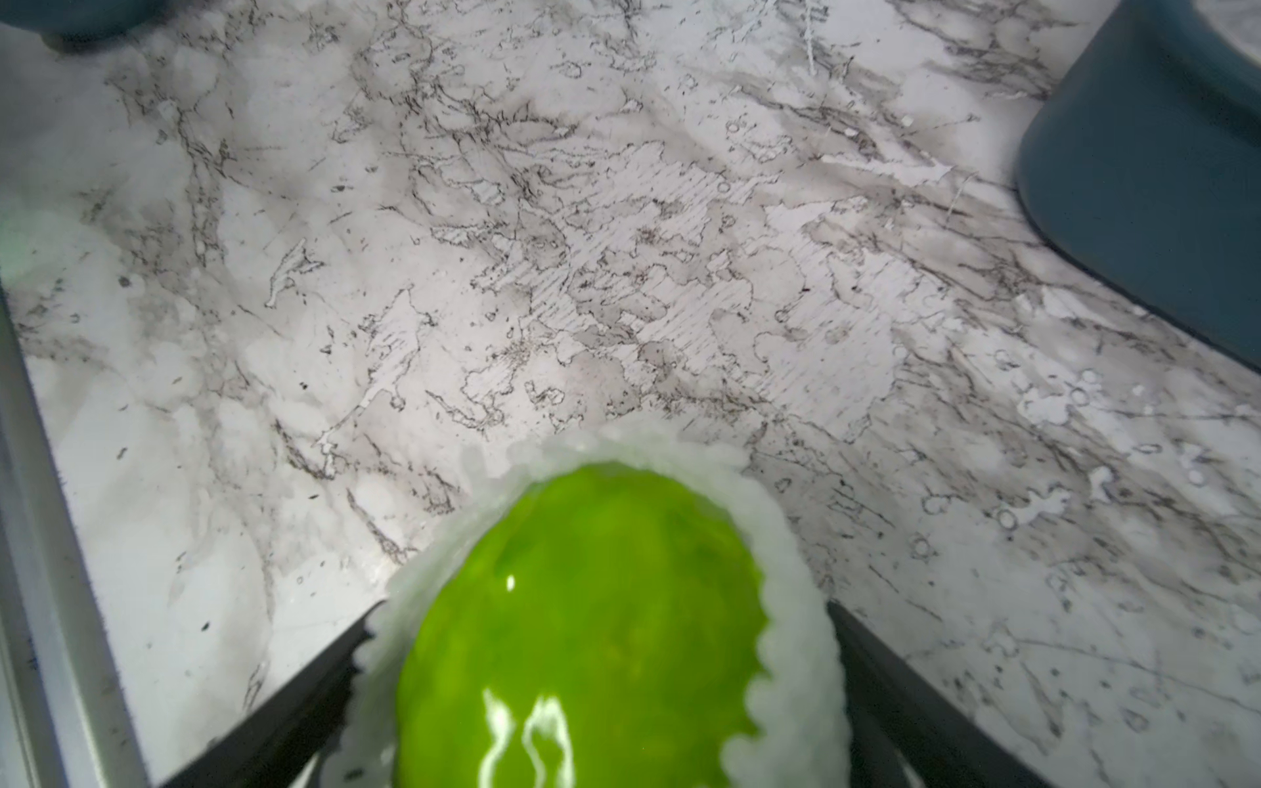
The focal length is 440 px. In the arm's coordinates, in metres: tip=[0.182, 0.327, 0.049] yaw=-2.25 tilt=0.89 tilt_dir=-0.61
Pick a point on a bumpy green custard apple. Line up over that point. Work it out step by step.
Bumpy green custard apple: pixel (553, 707)
Where the gripper would land: (617, 633)
Offset right in the picture ≈ -0.004 m
Offset up in the picture ≈ -0.006 m
Picture right, in the arm's axes = (cos(yaw), sin(yaw)) = (cos(-2.25), sin(-2.25)) = (-0.628, -0.778)
Picture up, in the arm's axes = (-sin(yaw), cos(yaw)) = (0.778, -0.628)
Move = offset right · picture right + offset up · picture up = -0.004 · (-0.628, -0.778) + (-0.006) · (0.778, -0.628) = (-0.002, 0.007) m
Target = tip + move = (0.182, 0.327) + (-0.002, 0.007) = (0.180, 0.334) m
Length of the move = √((-0.002)² + 0.007²) = 0.007 m
Lined up before moving (within 0.02 m)? 0.007 < 0.02, so yes
